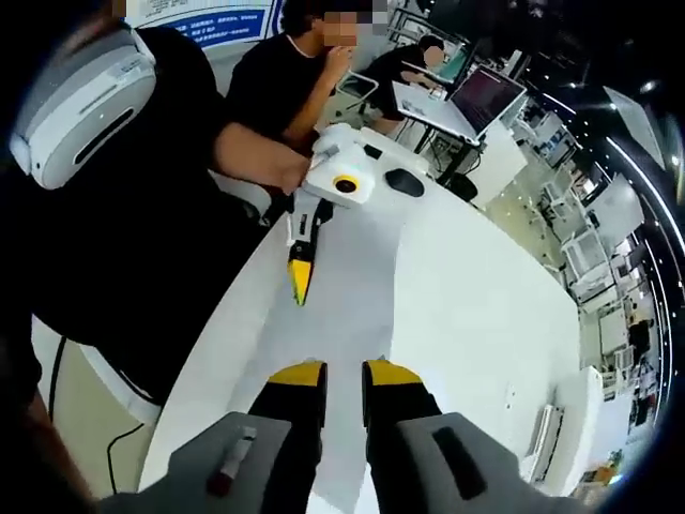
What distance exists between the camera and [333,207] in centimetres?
27.9

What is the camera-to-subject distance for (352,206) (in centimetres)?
26.4

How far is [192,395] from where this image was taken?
207 mm

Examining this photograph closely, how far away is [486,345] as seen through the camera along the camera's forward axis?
1.221 ft

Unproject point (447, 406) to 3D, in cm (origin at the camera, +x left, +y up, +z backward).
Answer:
(-17.8, -25.1, -29.5)

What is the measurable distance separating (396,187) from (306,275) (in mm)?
353

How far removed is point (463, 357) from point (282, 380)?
0.383 meters

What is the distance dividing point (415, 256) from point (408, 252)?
0.018 m

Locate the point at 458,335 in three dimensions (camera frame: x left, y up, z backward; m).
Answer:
(-0.215, -0.142, -0.365)

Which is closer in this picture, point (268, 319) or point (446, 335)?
point (268, 319)

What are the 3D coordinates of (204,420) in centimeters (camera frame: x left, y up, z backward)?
(18.2, -21.1, -19.7)

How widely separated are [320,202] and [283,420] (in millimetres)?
236

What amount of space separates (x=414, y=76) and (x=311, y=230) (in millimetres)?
1710

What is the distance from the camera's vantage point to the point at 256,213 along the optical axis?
19.56 inches

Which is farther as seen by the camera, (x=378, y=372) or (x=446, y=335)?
(x=446, y=335)

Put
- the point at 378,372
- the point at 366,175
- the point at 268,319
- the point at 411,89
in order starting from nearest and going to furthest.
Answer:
the point at 378,372 → the point at 366,175 → the point at 268,319 → the point at 411,89

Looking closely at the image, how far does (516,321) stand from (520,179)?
14.333 feet

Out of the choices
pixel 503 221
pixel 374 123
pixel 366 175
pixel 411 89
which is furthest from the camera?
pixel 503 221

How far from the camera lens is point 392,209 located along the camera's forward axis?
0.464 m

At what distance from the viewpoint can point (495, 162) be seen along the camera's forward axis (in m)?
1.485

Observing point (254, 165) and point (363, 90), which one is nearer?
point (254, 165)

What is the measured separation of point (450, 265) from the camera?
0.438 m

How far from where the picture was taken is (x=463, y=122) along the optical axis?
534 mm
